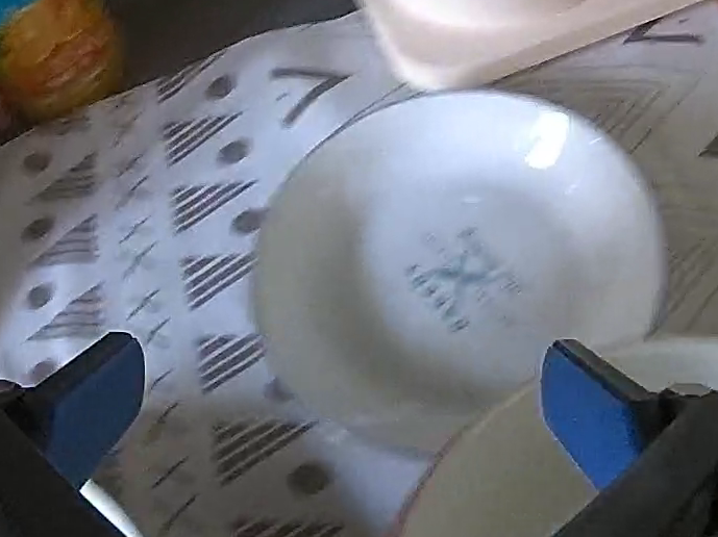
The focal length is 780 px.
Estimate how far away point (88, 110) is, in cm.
47.3
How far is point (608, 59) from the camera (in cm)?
40.7
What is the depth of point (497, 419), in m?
0.204
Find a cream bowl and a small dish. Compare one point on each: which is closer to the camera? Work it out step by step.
Cream bowl: at (497, 494), depth ≈ 20.5 cm
Small dish: at (459, 245), depth ≈ 36.1 cm
Comparison: 20.5 < 36.1
Closer to the camera: cream bowl
